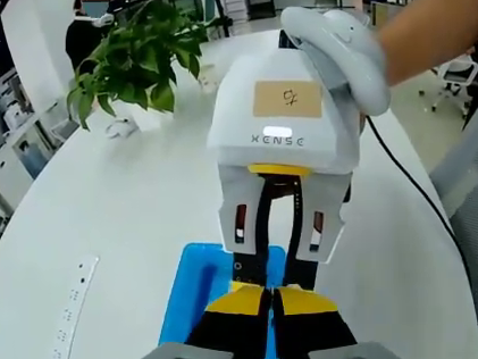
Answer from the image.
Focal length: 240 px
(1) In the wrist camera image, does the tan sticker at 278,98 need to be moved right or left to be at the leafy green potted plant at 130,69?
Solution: left
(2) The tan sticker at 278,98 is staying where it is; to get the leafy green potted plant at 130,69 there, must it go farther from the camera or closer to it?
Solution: closer
